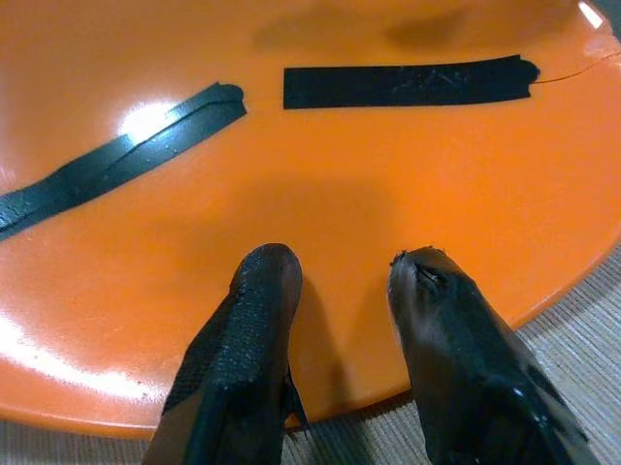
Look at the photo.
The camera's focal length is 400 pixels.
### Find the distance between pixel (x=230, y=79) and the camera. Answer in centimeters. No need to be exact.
approximately 15cm

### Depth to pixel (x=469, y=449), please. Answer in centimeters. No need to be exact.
approximately 6cm

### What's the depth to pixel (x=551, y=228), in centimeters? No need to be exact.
approximately 12cm

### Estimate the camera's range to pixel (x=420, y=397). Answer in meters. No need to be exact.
approximately 0.08m

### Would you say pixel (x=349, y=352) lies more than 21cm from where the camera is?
no

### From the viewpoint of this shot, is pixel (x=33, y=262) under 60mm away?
no

